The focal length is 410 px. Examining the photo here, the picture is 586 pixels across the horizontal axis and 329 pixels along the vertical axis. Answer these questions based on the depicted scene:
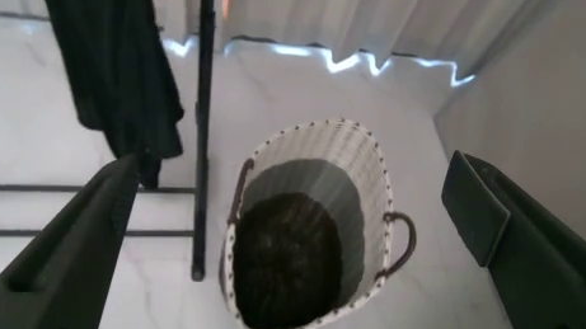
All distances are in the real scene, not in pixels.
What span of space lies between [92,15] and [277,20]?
3.518 feet

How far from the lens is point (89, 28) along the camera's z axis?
1.686 feet

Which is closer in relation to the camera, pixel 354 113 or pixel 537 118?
pixel 537 118

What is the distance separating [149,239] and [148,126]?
725mm

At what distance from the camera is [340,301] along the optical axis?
0.976m

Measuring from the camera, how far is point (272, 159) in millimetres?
939

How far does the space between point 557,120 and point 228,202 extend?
3.130 ft

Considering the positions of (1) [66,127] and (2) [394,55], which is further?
(2) [394,55]

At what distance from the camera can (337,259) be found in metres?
1.101

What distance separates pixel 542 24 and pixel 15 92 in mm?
1658

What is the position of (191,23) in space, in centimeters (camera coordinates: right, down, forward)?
(-35.9, -49.7, 144.5)

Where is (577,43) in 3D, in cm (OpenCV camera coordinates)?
(75.6, -32.1, 115.8)

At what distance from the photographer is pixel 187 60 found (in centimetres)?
151.3

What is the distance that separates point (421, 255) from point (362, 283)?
536 mm

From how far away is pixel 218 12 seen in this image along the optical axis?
1379 mm

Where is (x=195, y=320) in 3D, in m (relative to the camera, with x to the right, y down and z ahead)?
(-0.261, 0.417, 1.074)

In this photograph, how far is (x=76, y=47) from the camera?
2.108ft

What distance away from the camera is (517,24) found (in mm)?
1493

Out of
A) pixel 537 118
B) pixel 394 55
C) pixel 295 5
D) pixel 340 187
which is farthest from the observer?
pixel 394 55

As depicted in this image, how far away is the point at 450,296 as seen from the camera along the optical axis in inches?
49.68

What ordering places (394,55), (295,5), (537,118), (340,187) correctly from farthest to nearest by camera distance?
(394,55)
(295,5)
(537,118)
(340,187)

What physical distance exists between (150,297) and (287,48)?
103.0 cm

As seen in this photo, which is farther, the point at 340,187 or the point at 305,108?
the point at 305,108
